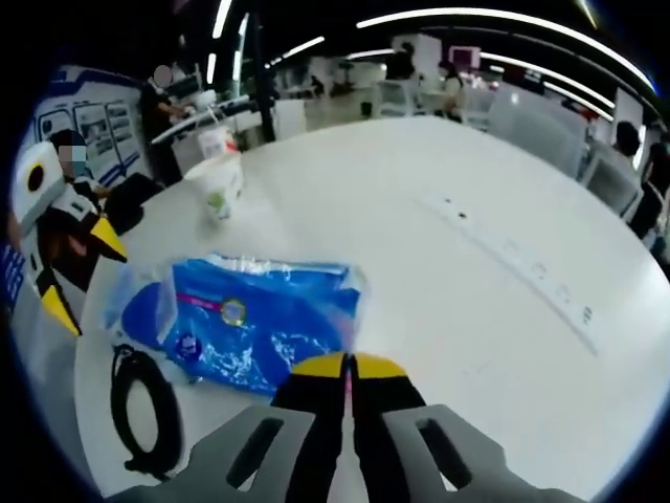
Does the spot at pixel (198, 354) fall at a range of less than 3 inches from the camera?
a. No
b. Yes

a

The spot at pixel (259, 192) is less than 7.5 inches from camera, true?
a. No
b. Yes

a

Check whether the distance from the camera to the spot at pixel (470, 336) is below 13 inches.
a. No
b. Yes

b

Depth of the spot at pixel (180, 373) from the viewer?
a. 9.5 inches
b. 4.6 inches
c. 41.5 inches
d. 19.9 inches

b

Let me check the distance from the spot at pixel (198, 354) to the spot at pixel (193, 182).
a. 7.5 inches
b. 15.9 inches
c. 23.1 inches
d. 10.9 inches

a

